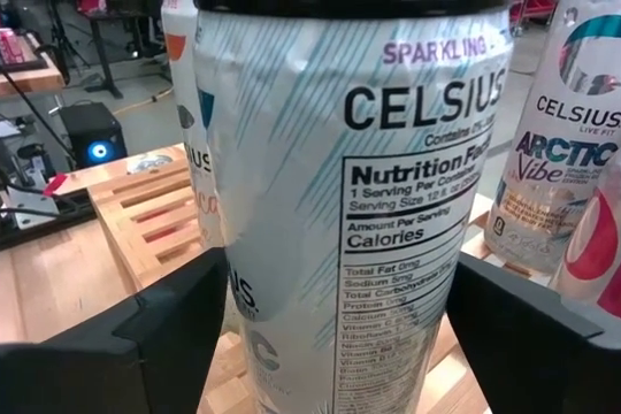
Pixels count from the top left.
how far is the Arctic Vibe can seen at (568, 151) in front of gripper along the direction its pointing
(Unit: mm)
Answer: 85 mm
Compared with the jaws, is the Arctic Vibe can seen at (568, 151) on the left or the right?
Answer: right
